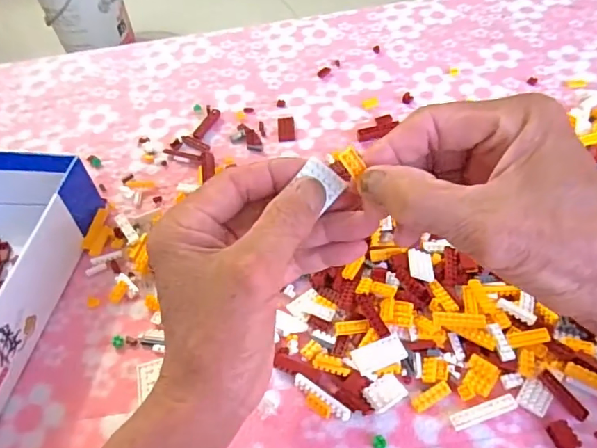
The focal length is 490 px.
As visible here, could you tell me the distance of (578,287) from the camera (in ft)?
0.642

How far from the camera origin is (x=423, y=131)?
0.760ft

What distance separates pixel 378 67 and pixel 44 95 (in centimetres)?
38.0

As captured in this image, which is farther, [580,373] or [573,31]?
[573,31]

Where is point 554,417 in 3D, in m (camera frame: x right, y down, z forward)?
(0.146, 0.111, 0.283)

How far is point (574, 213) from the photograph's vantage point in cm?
19.5

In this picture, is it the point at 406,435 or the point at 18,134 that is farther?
the point at 18,134

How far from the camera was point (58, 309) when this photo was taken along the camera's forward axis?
1.202 ft

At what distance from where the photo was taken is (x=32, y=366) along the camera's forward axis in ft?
1.105

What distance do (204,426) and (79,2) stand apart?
1985 millimetres

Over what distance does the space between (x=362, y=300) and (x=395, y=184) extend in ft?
0.417

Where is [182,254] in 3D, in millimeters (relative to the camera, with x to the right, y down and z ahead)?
(-55, 14, 234)

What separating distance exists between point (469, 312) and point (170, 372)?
196mm

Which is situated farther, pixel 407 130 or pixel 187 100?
pixel 187 100

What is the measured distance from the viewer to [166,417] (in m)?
0.212

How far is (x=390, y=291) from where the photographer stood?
335 millimetres

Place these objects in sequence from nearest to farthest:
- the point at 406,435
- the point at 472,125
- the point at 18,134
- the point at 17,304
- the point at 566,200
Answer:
the point at 566,200
the point at 472,125
the point at 406,435
the point at 17,304
the point at 18,134

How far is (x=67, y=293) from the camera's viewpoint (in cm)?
37.5

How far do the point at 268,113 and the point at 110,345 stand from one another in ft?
0.897

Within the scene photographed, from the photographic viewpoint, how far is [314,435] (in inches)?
11.40

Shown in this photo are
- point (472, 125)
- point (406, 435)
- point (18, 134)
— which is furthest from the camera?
point (18, 134)

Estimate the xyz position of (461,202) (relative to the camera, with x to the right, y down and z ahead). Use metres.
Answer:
(0.067, -0.009, 0.204)

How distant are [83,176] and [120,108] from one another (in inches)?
6.58
